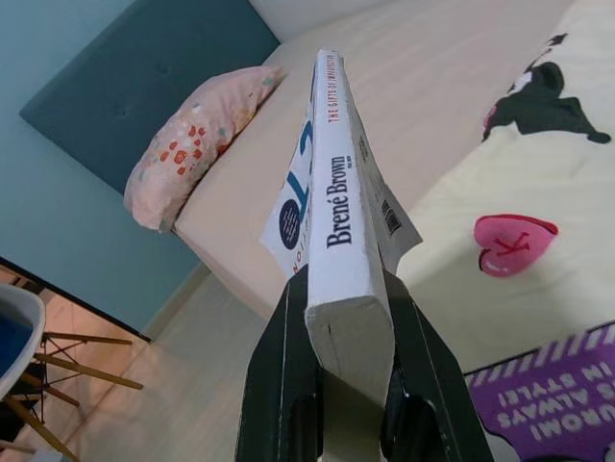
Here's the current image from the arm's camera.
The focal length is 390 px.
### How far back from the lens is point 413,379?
Approx. 63 mm.

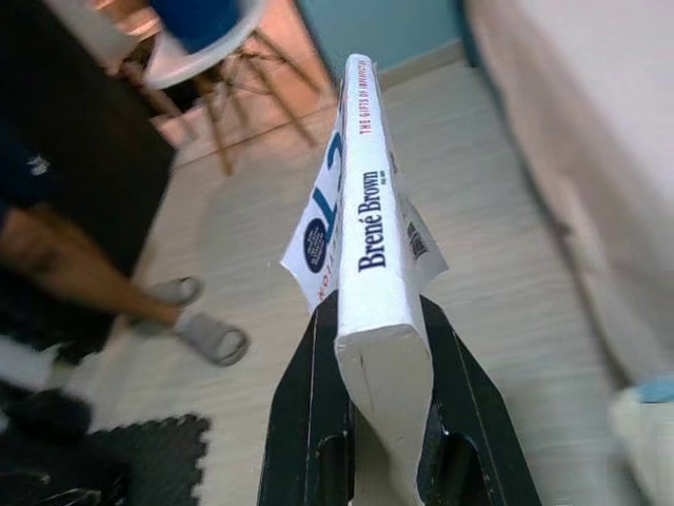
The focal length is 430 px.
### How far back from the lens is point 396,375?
Approx. 63 mm.

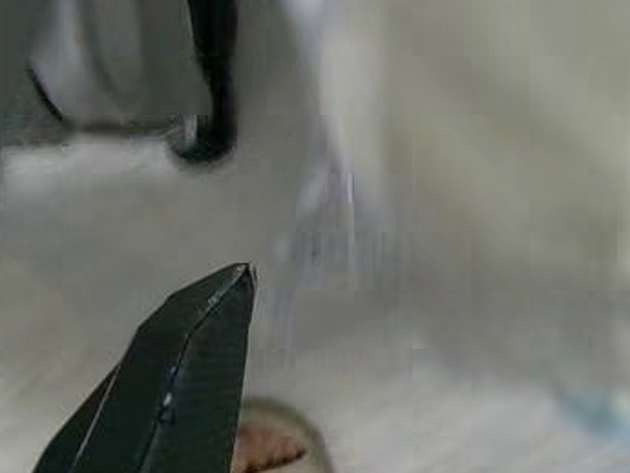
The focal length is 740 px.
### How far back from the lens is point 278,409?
Approx. 737 mm.

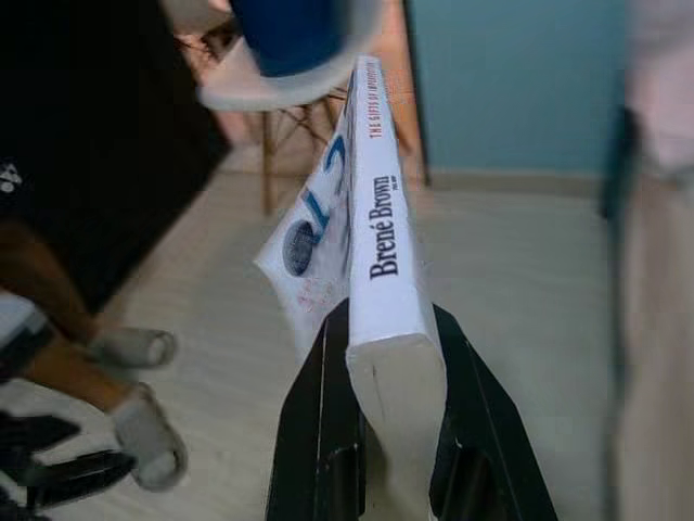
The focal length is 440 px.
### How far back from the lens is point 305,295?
Approx. 165 mm.

